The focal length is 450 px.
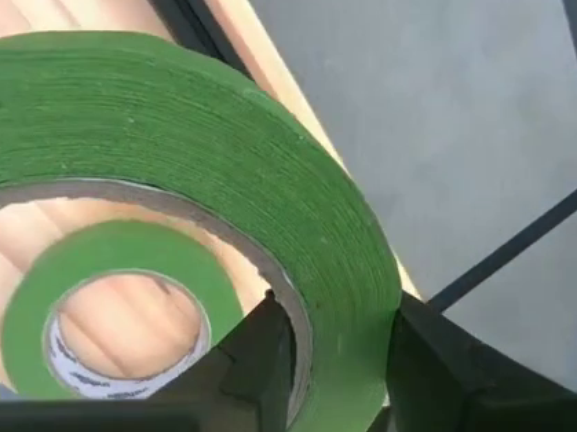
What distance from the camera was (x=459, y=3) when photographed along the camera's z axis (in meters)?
1.115

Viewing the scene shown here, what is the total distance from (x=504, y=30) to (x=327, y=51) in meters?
0.494

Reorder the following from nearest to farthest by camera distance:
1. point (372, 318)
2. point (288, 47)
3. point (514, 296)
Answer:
point (372, 318) < point (288, 47) < point (514, 296)

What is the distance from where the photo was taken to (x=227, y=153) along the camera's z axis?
0.070 m

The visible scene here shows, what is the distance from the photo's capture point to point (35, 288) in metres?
0.218

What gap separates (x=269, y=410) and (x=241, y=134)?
4.1 centimetres

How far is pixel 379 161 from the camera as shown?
3.839 ft

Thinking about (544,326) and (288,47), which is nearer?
(288,47)

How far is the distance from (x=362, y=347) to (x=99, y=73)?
0.069 m

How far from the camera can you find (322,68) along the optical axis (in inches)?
42.05

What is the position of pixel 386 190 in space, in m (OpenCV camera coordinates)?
(0.263, -0.067, 1.197)

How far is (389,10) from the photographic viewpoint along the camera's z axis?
3.527ft

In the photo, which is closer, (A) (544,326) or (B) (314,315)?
(B) (314,315)

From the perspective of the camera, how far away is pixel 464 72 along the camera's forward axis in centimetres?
116.7

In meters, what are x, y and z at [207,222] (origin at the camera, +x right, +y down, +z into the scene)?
(-0.014, 0.001, 0.076)

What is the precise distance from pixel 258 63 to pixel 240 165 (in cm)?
17.5

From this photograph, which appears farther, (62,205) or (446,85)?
(446,85)

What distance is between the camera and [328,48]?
1061mm

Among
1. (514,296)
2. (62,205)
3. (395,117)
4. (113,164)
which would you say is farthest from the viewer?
(514,296)

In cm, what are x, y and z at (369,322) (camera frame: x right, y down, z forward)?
(1.6, 2.2, 8.9)

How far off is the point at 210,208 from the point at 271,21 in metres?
1.035

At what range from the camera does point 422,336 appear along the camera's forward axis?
0.252 feet
